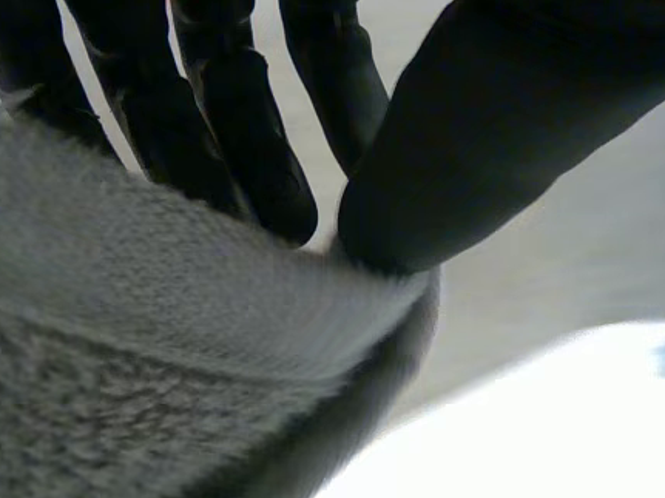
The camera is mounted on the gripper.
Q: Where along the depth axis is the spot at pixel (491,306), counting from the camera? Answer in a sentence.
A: In camera coordinates, the spot at pixel (491,306) has a depth of 35 inches.
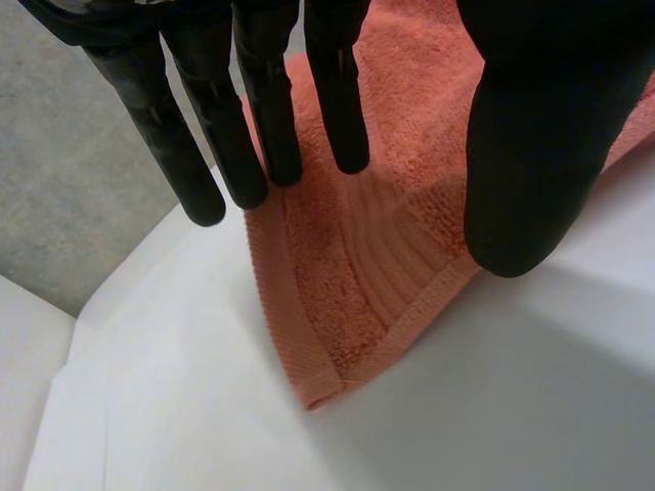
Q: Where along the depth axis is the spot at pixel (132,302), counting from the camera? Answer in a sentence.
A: In camera coordinates, the spot at pixel (132,302) has a depth of 14 inches.
